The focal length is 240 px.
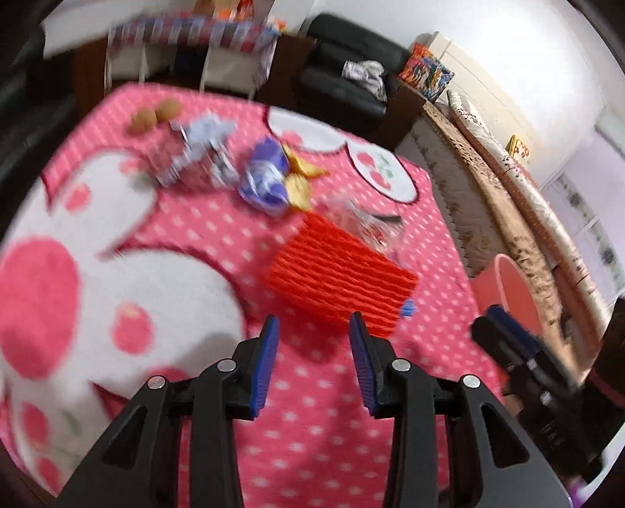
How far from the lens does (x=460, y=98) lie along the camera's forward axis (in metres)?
1.242

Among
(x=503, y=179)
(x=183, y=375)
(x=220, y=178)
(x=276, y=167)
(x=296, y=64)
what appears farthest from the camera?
(x=296, y=64)

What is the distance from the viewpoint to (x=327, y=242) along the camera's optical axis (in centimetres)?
16.4

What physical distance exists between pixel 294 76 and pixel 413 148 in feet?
2.604

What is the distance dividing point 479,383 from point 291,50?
146.3 centimetres

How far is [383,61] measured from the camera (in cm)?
126.9

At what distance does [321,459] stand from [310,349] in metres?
0.079

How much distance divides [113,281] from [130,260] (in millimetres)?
20

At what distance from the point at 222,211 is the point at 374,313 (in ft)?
0.465

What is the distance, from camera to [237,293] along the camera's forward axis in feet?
0.518

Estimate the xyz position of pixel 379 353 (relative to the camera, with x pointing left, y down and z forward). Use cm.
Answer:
(-2.7, 4.0, 9.0)

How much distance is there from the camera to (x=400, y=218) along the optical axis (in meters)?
0.230

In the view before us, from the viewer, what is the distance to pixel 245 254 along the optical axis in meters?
0.177

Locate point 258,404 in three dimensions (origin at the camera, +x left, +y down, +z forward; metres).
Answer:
(0.018, 0.051, 0.069)

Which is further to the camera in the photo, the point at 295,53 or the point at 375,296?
the point at 295,53

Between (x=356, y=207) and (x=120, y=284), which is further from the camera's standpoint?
(x=356, y=207)

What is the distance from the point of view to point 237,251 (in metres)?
0.176

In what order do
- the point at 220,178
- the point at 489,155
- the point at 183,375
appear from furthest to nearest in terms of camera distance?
the point at 489,155 > the point at 220,178 > the point at 183,375

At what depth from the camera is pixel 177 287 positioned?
5.55 inches

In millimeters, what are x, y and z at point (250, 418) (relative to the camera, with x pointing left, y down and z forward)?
(20, 54, 64)

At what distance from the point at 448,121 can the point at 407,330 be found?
1534mm

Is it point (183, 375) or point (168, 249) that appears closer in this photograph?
point (183, 375)

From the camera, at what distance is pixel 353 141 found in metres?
0.335
